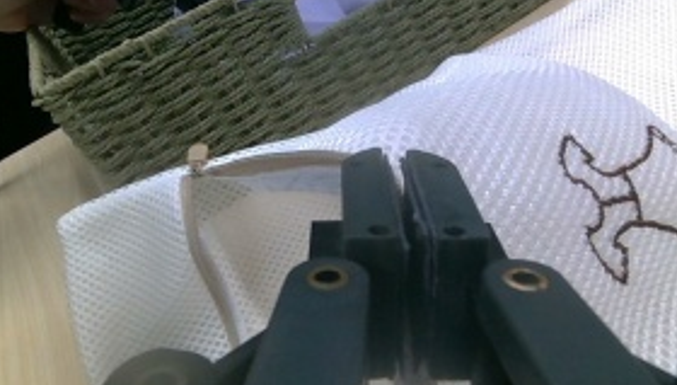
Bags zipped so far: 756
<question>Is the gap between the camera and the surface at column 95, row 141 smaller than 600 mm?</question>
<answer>yes</answer>
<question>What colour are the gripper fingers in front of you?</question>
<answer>Dark grey, nearly black</answer>
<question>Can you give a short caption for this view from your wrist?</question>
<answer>Gripper over a white mesh bag beside a basket</answer>
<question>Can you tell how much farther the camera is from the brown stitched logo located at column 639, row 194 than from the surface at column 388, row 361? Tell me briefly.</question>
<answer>The brown stitched logo located at column 639, row 194 is 98 mm farther back.</answer>
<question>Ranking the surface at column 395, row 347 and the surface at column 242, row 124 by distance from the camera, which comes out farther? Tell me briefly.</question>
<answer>The surface at column 242, row 124.</answer>
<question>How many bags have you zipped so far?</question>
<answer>756 bags</answer>
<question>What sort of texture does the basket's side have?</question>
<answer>A woven, rope-like texture</answer>
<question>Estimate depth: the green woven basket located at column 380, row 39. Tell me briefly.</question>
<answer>The green woven basket located at column 380, row 39 sits about 350 mm away.</answer>
